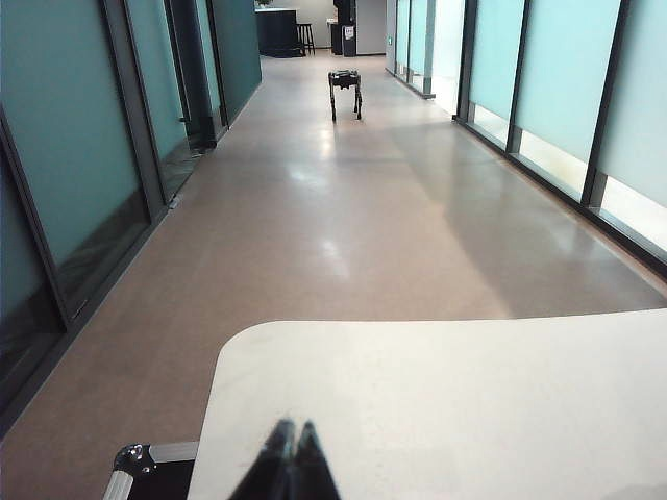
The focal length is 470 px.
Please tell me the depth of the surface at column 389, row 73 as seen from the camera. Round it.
The surface at column 389, row 73 sits about 290 in away.

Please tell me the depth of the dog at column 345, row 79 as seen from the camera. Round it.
The dog at column 345, row 79 sits about 210 in away.

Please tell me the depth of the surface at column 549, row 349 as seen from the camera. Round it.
The surface at column 549, row 349 sits about 16 in away.

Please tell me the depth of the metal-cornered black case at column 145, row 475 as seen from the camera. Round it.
The metal-cornered black case at column 145, row 475 sits about 23 in away.

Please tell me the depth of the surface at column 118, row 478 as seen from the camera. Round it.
The surface at column 118, row 478 sits about 23 in away.

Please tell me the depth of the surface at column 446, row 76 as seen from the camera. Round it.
The surface at column 446, row 76 sits about 198 in away.

